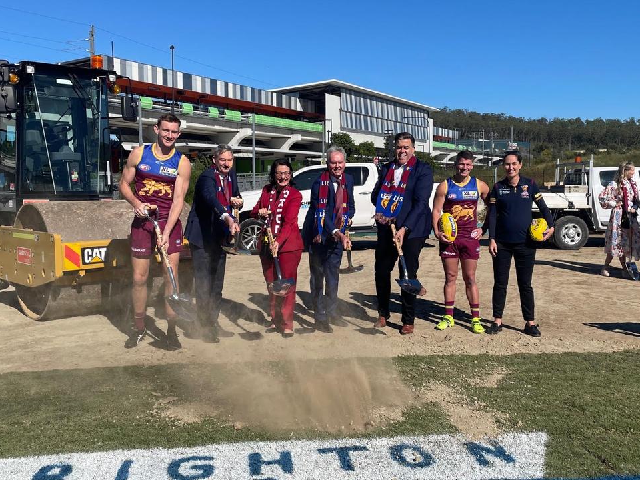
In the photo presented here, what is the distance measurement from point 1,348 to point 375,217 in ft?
12.5

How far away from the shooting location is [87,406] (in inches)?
169

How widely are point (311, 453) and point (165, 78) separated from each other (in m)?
68.4

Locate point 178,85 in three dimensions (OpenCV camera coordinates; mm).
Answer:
(-15645, -17163, 68461)

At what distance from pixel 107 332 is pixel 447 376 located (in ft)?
11.7

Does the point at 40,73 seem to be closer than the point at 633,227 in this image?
Yes

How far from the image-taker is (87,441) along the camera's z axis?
3.71 metres

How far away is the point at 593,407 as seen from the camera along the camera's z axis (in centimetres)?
411

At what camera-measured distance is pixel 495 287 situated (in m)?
6.38

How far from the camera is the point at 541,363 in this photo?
5.19m

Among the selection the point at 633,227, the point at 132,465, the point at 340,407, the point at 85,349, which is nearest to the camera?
the point at 132,465

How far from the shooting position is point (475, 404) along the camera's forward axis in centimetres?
426

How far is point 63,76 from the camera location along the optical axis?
25.4ft

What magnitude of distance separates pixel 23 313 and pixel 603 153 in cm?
7165

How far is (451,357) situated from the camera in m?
5.43

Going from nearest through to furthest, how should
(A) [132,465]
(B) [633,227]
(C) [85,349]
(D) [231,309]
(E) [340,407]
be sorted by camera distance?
1. (A) [132,465]
2. (E) [340,407]
3. (C) [85,349]
4. (D) [231,309]
5. (B) [633,227]

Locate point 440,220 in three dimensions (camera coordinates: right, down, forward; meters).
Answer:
(1.24, -0.20, 6.23)

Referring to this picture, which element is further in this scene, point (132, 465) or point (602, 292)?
point (602, 292)

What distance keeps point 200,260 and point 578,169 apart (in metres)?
11.6

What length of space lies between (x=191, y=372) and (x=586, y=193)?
448 inches

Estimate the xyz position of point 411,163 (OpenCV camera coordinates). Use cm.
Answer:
(94, -79, 624)

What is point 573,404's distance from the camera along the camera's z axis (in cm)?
419

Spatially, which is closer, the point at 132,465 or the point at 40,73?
the point at 132,465
